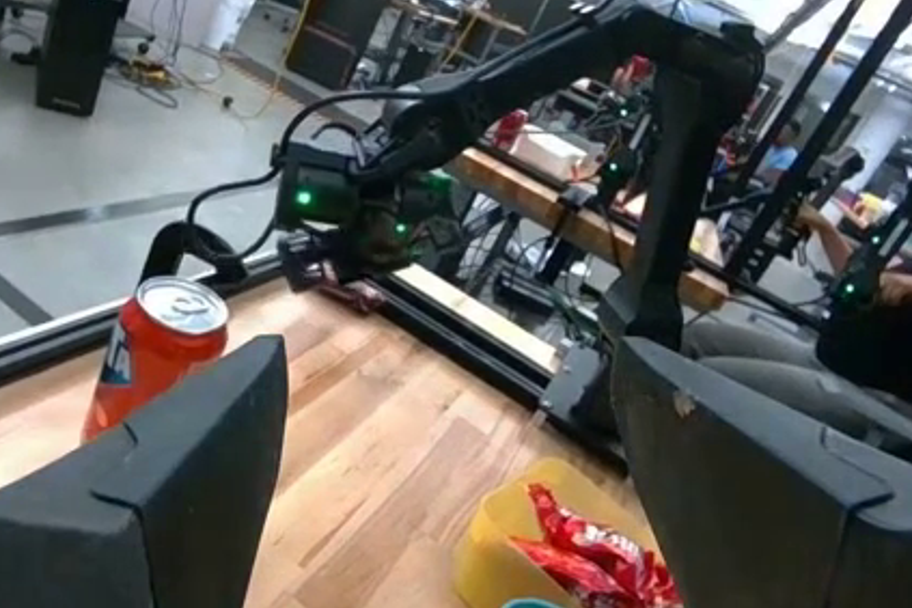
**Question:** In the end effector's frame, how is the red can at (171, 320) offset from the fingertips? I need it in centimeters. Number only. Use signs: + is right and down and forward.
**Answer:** -13.9, 11.8, 26.6

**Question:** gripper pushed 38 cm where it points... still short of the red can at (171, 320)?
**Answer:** nope

